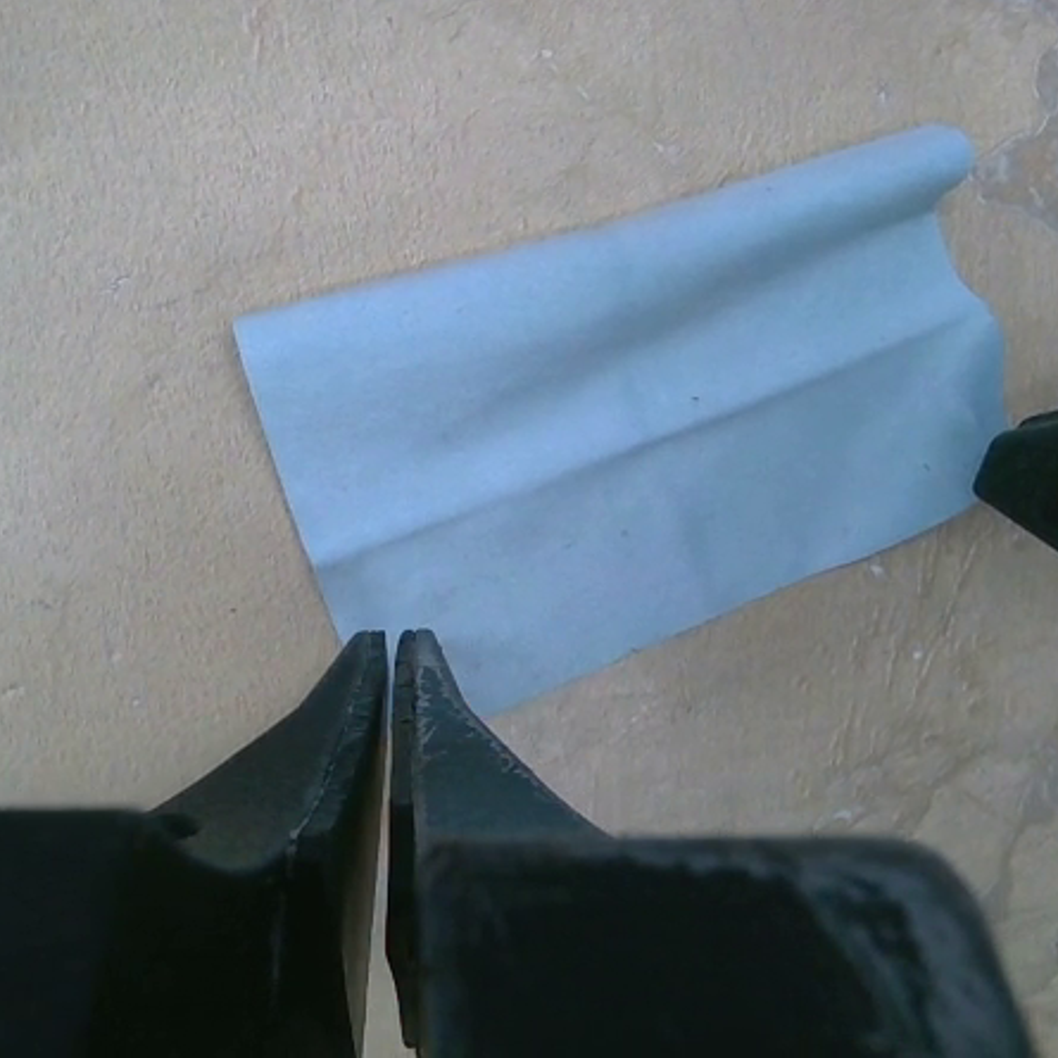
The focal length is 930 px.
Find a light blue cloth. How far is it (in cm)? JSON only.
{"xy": [557, 450], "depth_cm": 16.8}
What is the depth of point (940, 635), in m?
0.18
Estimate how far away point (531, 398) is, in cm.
16.6
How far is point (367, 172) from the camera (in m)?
0.16
